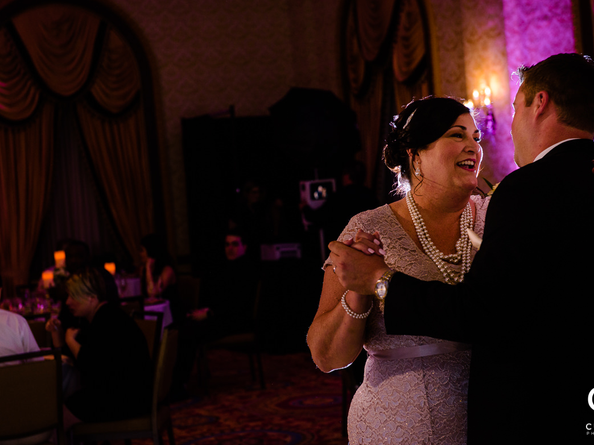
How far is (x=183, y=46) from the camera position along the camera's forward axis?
905 centimetres

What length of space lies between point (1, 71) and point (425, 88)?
17.4 feet

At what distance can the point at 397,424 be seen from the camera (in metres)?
1.62

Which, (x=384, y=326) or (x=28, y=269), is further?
(x=28, y=269)

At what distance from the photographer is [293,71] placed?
31.1ft

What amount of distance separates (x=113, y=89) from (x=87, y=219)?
5.86ft

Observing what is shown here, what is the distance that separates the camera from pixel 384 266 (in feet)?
4.64

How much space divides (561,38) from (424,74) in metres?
1.49

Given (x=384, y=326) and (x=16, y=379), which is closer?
(x=384, y=326)

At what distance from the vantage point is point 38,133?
28.9 feet

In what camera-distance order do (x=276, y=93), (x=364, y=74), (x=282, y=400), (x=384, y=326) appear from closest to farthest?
(x=384, y=326) < (x=282, y=400) < (x=364, y=74) < (x=276, y=93)

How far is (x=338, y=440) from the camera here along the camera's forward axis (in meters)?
4.28

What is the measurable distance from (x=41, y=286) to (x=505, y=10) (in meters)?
5.22

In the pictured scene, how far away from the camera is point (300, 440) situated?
14.2 ft

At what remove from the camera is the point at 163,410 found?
3.77 m

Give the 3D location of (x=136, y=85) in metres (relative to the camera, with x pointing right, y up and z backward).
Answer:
(-2.11, 1.81, -8.91)

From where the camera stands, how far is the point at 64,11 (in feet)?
28.6

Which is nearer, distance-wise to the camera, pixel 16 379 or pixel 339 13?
pixel 16 379

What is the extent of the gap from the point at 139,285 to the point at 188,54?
3.61m

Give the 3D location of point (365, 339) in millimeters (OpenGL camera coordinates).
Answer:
(171, -291, -1676)

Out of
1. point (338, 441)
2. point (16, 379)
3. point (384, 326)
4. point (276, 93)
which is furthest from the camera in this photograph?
point (276, 93)

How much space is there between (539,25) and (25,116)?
626 centimetres

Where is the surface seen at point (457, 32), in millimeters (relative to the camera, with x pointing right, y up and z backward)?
(1492, 1764, -6223)
